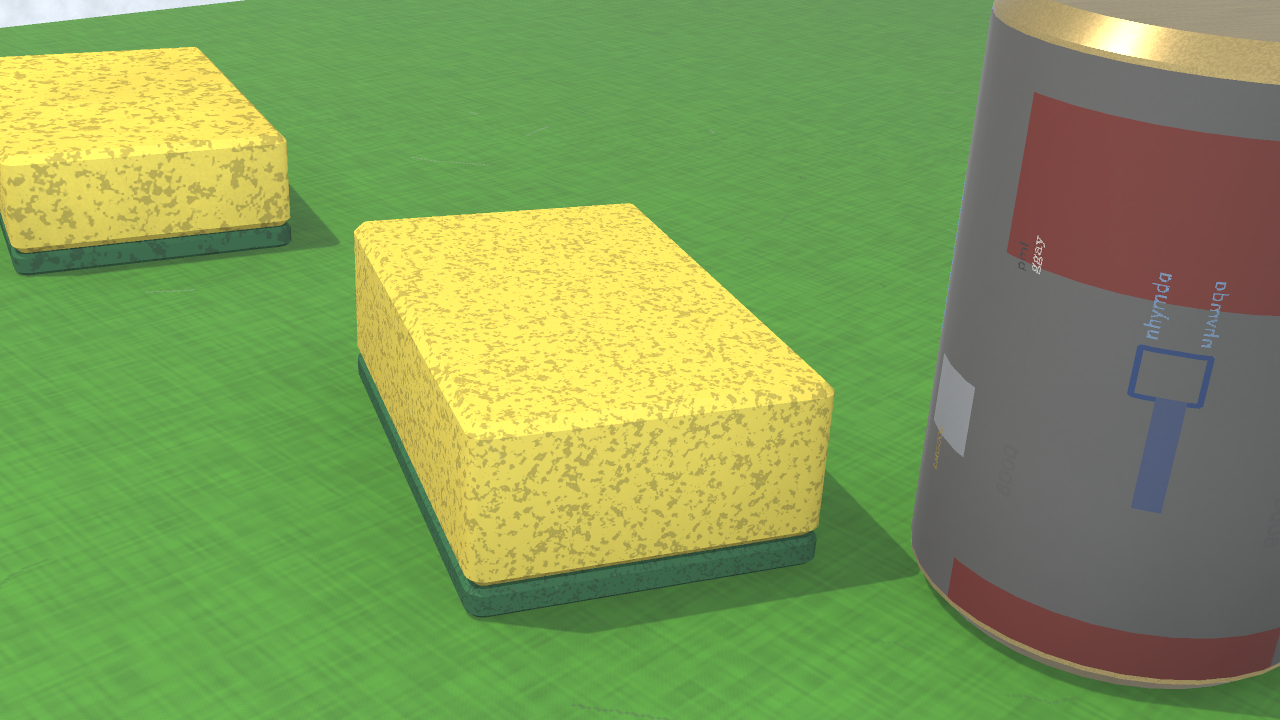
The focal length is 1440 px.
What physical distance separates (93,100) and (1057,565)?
0.31 meters

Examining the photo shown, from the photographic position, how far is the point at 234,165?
15.57 inches

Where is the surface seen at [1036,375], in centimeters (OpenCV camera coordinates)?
(6.4, 0.2, 23.0)

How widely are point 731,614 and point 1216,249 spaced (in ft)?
0.34

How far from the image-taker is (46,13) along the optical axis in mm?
2772

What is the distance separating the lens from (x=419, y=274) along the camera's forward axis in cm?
29.7

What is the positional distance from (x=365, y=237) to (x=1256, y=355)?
0.609 ft

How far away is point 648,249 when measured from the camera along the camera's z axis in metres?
0.32

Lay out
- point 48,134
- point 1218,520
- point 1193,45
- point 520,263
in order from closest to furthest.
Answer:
point 1193,45
point 1218,520
point 520,263
point 48,134

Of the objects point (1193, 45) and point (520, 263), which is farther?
point (520, 263)

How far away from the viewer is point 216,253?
1.325ft

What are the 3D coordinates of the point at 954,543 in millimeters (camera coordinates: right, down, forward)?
(56, 32, 254)

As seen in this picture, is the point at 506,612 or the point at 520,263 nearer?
the point at 506,612

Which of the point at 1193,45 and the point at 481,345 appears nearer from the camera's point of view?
the point at 1193,45

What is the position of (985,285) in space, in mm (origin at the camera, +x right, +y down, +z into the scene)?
(57, -12, 237)

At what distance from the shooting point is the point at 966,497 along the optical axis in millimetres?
249

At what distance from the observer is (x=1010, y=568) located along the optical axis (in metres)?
0.24

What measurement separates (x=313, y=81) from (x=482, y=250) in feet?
0.99

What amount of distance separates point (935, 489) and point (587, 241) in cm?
10.2

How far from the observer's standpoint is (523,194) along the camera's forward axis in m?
0.47

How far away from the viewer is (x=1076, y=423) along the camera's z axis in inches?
8.97

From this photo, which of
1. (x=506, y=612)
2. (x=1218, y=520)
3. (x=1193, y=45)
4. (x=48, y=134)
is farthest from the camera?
(x=48, y=134)

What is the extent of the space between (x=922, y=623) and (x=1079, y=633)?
0.03 meters
